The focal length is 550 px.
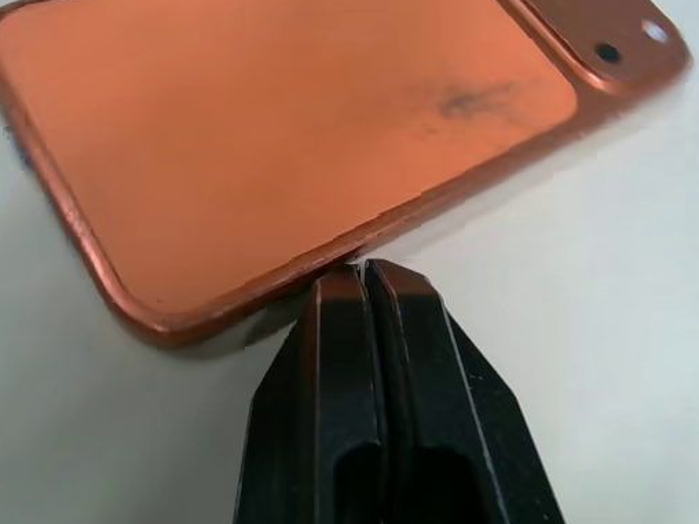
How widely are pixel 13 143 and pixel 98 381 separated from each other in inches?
2.08

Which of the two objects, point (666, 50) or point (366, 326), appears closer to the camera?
point (366, 326)

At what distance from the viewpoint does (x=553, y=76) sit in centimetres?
12.9

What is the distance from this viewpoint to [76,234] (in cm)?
8.6

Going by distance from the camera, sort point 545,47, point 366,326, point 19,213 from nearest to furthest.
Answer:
point 366,326 → point 19,213 → point 545,47

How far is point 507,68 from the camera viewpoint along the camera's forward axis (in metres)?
0.122

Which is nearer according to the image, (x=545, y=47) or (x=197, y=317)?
(x=197, y=317)

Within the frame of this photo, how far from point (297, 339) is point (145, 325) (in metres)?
0.030

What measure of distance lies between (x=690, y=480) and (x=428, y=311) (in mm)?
79

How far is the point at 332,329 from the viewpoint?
6.9 centimetres

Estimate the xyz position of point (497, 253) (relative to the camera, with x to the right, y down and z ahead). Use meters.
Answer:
(0.031, -0.002, 0.114)

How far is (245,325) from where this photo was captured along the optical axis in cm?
9.1

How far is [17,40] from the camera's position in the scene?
10.0 cm

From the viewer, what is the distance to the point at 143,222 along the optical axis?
0.089 metres

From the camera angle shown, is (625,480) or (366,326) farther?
(625,480)

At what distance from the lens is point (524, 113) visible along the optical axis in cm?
11.7

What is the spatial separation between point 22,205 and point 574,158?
121mm

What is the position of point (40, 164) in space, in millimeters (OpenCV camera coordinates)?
(-53, -17, 89)

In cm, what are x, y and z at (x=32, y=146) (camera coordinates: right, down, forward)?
(-5.5, -2.0, 9.0)

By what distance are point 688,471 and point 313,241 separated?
3.55 inches

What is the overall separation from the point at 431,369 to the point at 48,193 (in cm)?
7.0

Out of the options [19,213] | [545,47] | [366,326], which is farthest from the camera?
[545,47]

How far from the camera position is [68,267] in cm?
9.4
